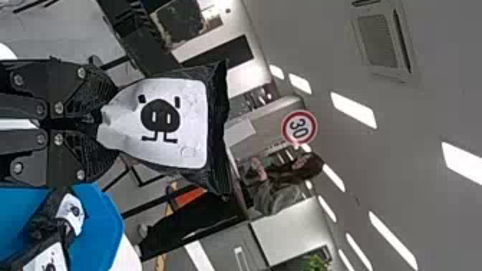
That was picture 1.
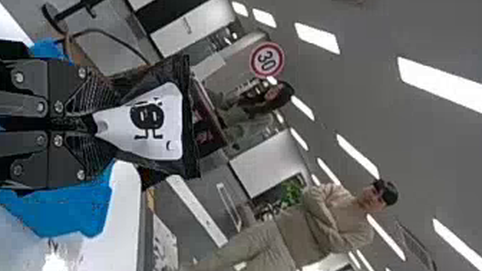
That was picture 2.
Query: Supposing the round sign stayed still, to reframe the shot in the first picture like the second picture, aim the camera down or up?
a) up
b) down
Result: b) down
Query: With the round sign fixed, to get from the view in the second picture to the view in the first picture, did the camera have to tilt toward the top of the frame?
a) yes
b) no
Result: a) yes
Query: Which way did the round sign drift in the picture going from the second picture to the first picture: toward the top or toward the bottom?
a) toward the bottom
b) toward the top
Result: a) toward the bottom
